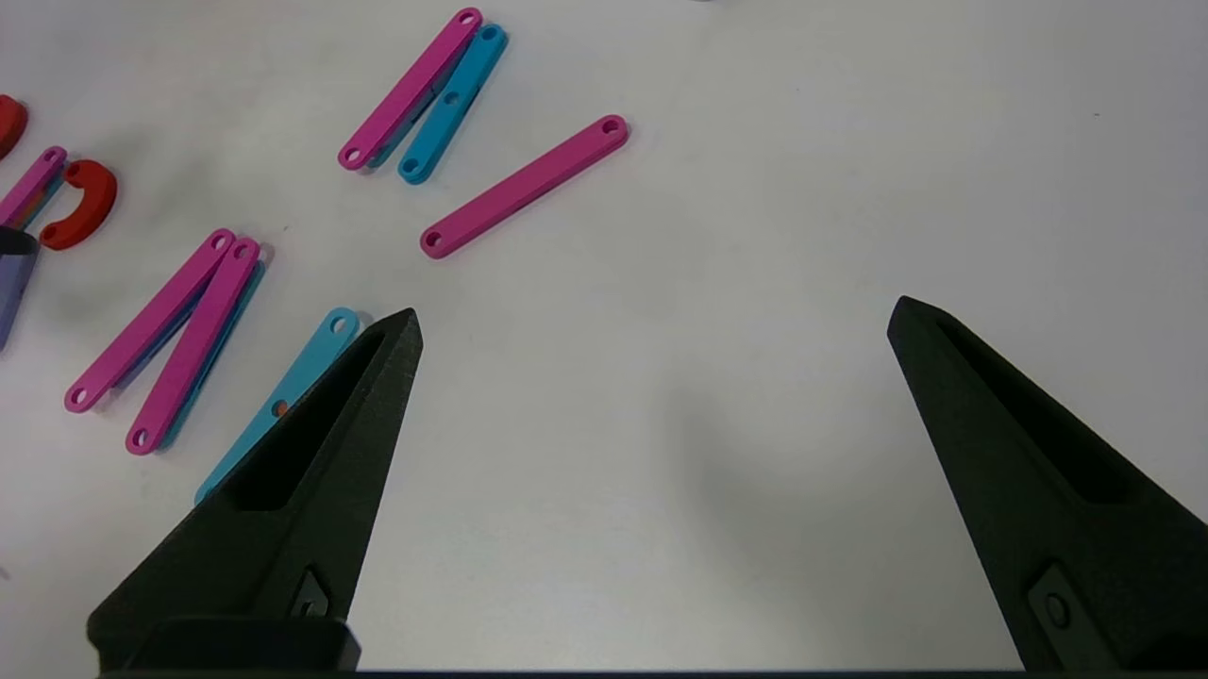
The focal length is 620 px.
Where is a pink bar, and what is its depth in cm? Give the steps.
Pixel: (577, 154)
Edge pixels: (423, 251), (626, 122)
Span in pixels = sqrt((626 - 423)^2 + (251 - 122)^2) = 241 px
True span: about 12.7 cm
Depth = focal length * true span / span in pixels = 620 * 12.7 / 241 = 32.7 cm
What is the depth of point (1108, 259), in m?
0.26
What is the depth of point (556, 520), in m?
0.26
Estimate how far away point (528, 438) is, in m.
0.28
